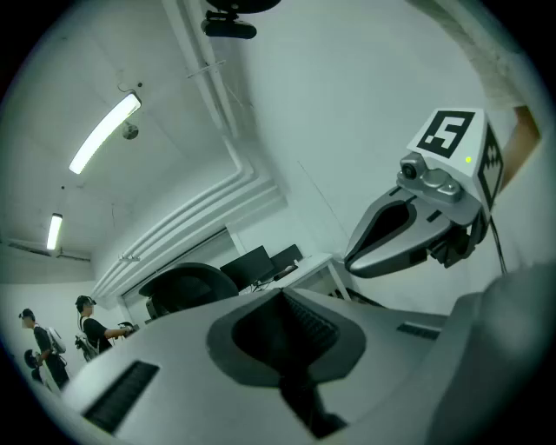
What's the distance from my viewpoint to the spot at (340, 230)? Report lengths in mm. 1088
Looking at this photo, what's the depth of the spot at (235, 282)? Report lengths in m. 1.421
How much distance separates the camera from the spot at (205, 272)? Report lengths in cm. 27.0
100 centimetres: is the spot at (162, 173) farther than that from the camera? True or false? True.
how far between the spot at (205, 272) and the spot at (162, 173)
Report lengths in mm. 2728
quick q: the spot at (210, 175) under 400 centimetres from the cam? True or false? True.
